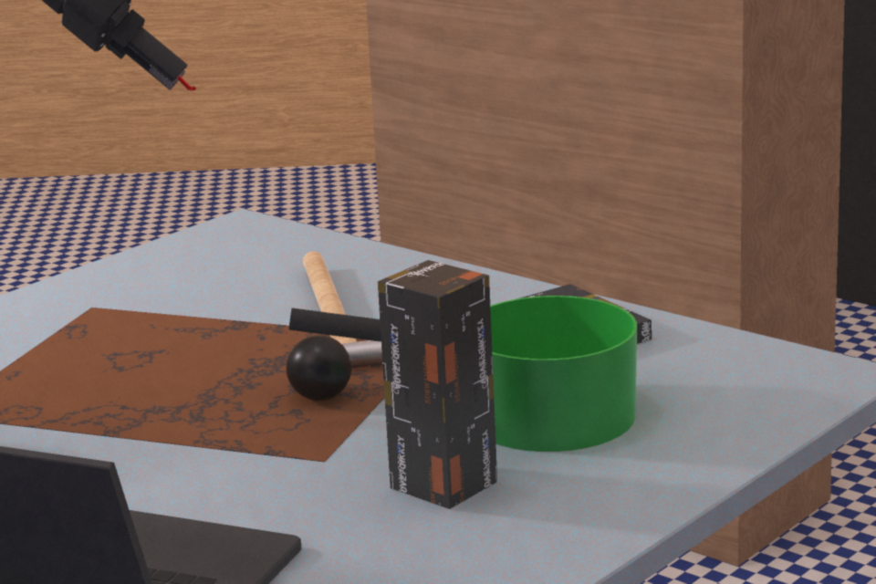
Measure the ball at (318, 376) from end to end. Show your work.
True size ~ 6.5 cm
Opposite edges: (318, 335), (318, 400)
Size in the image = 400 - 335 = 65 px
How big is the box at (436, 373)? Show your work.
True size ~ 21.9 cm
Opposite edges: (432, 261), (442, 506)
Size in the image = sqrt((442 - 432)**2 + (506 - 261)**2) = 245 px
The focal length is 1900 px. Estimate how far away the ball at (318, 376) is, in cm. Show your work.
Depth = focal length * true size / size in the image = 1900 * 6.5 / 65 = 190.0 cm
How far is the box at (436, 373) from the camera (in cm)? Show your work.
Depth = focal length * true size / size in the image = 1900 * 21.9 / 245 = 169.8 cm
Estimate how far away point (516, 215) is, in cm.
326.4
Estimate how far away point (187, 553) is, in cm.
161.9
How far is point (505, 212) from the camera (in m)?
3.277
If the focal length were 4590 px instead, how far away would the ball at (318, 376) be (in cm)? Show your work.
Depth = focal length * true size / size in the image = 4590 * 6.5 / 65 = 459.0 cm
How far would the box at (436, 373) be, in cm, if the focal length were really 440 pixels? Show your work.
Depth = focal length * true size / size in the image = 440 * 21.9 / 245 = 39.3 cm
